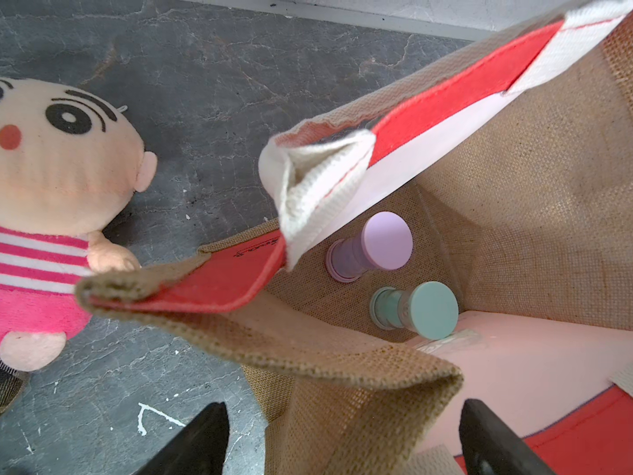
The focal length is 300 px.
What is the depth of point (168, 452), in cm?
7.3
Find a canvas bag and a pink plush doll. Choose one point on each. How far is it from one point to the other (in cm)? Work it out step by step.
Canvas bag: pixel (582, 214), depth ~ 19.5 cm
Pink plush doll: pixel (32, 148), depth ~ 18.1 cm
Difference in the image plane ~ 35.0 cm
Depth difference = 19.5 - 18.1 = 1.4 cm
Straight-line distance = sqrt(difference in the image plane**2 + depth difference**2) = sqrt(35.0**2 + 1.4**2) = 35.0 cm
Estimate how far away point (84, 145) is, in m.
0.197
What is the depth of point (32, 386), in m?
0.236
